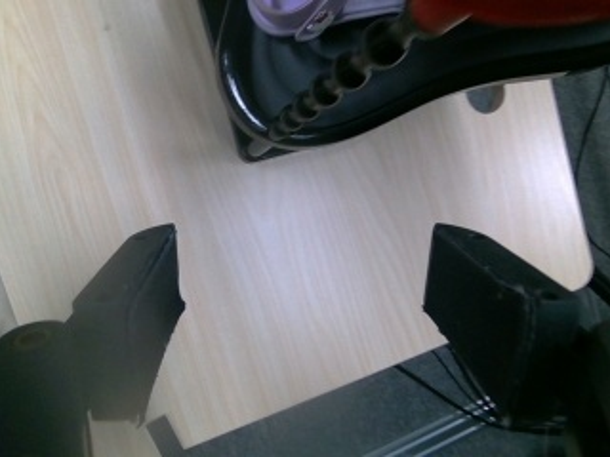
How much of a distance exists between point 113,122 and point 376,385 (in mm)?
1060

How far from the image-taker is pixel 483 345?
0.278 ft

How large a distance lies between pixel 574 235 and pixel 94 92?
0.527m

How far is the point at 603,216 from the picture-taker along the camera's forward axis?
1.430m

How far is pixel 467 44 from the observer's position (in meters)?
0.271

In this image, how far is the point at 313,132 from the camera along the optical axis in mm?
289

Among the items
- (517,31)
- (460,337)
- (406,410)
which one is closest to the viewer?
(460,337)

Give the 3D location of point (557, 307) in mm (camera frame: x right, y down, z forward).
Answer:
(41, 13, 72)

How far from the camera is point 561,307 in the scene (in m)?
0.072

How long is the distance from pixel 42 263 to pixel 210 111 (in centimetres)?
20.3

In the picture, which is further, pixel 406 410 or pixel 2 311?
pixel 406 410

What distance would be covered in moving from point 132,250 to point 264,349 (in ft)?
1.103

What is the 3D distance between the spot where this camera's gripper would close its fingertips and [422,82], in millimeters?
208

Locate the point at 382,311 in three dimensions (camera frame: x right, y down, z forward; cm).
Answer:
(7.8, 8.5, 43.5)

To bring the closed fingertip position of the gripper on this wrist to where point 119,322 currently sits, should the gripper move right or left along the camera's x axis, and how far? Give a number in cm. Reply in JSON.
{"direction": "left", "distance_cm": 3.0}

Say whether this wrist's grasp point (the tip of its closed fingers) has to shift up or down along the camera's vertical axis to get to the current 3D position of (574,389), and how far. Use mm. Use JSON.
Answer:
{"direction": "down", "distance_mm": 20}

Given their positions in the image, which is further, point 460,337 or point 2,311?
point 2,311

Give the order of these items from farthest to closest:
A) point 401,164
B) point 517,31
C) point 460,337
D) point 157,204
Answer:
point 401,164 > point 157,204 > point 517,31 > point 460,337

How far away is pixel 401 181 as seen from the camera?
0.436 meters

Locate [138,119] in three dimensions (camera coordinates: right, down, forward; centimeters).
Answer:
(-15.1, -9.9, 36.2)

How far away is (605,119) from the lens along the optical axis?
55.92 inches

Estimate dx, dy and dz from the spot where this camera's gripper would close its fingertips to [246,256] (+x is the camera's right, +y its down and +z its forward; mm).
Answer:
(-55, 20, 282)

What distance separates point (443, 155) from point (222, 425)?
1.159 feet

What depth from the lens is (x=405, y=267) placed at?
440 mm

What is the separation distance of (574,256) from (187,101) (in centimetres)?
45.4

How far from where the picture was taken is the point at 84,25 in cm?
34.7
